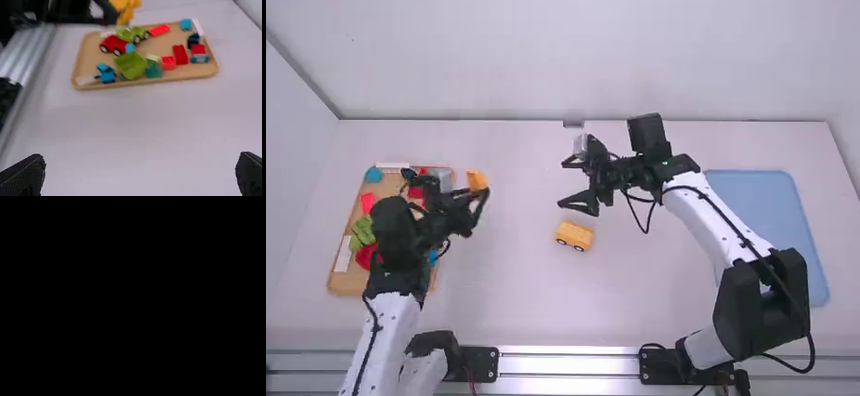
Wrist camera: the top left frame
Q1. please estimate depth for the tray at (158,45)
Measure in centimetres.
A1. About 59.6 cm.

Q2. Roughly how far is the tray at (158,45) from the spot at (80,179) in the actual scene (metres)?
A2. About 0.415 m.

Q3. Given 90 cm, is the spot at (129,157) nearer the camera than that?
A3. Yes.

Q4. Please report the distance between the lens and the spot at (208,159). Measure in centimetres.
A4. About 35.6 cm.

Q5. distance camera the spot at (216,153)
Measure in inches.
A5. About 14.2 in.

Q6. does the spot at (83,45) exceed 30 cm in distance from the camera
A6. Yes.

